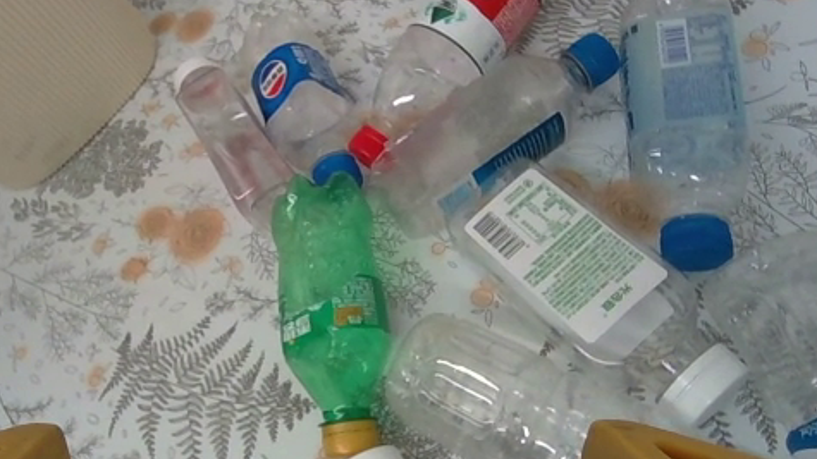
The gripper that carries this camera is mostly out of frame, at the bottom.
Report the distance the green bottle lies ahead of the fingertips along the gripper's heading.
Roughly 0.25 m

